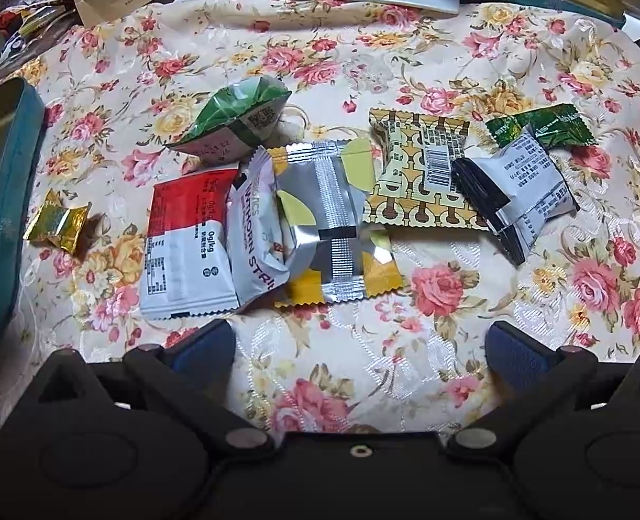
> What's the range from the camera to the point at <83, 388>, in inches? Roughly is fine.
3
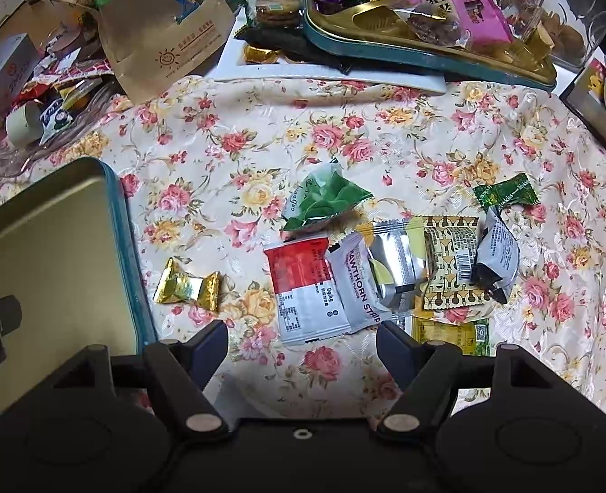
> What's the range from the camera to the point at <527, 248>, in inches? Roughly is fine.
10
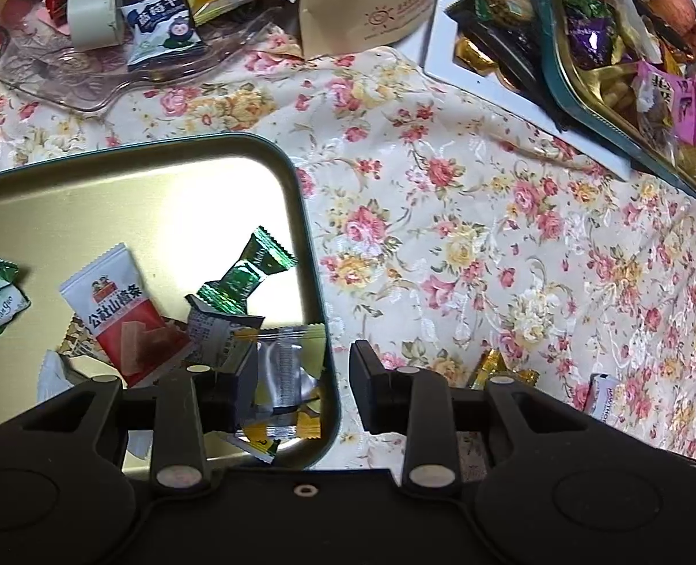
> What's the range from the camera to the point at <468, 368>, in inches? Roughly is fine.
12
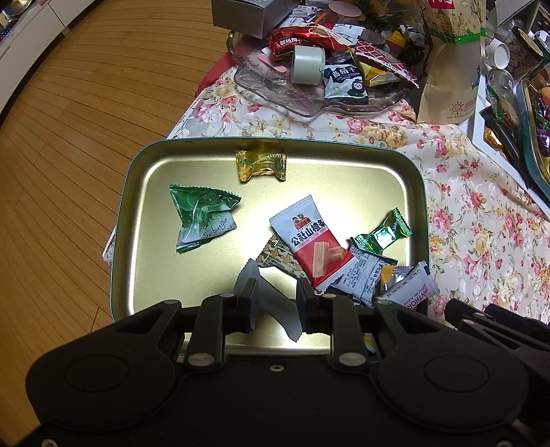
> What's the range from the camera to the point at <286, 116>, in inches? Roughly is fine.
10
